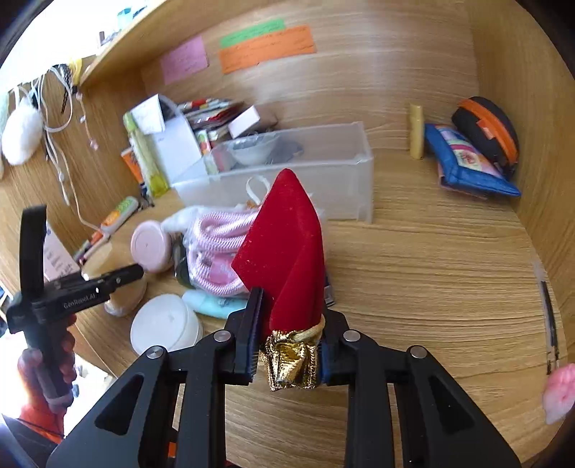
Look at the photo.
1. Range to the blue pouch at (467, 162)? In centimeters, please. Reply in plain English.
From the lens, the blue pouch at (467, 162) is about 19.4 cm away.
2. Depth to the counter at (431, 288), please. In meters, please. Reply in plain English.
From where the picture was taken, the counter at (431, 288) is about 0.157 m away.
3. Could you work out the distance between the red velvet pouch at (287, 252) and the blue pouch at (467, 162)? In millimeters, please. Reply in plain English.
The estimated distance from the blue pouch at (467, 162) to the red velvet pouch at (287, 252) is 268 mm.
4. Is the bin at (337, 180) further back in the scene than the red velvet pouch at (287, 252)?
yes
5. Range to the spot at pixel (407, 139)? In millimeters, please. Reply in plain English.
From the lens, the spot at pixel (407, 139) is about 357 mm away.
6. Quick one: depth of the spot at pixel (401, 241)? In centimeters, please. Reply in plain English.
The z-distance from the camera to the spot at pixel (401, 241) is 20.5 cm.
